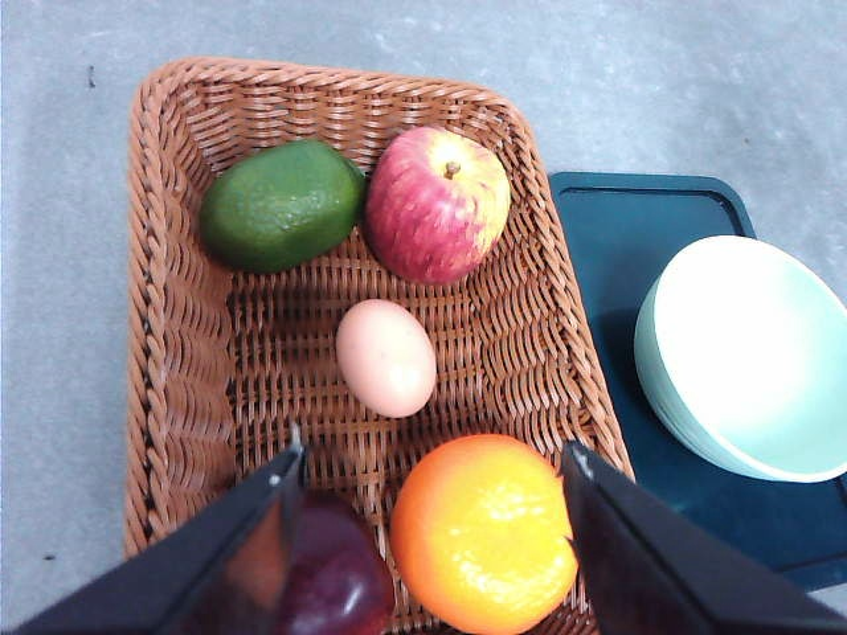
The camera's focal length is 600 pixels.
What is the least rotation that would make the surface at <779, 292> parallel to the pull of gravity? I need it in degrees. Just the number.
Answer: 28
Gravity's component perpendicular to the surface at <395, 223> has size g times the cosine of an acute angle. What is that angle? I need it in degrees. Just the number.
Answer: 74
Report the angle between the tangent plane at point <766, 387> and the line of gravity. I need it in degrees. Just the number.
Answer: 58
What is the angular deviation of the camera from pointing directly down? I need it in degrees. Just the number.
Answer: 28
